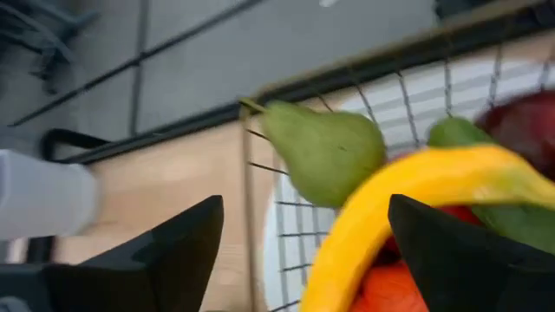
> If this image were projected onto a thin translucent screen, which side of the green cucumber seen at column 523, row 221 would the pear seem to be on, right or left, to someone standing behind the screen?
right
> Pushing the pear in a straight line until it touches the green cucumber: which way does the pear travel in the camera's view, left or right?
right
> Working up from the photo's lower edge, would the pear be met sooner than the green cucumber?
no
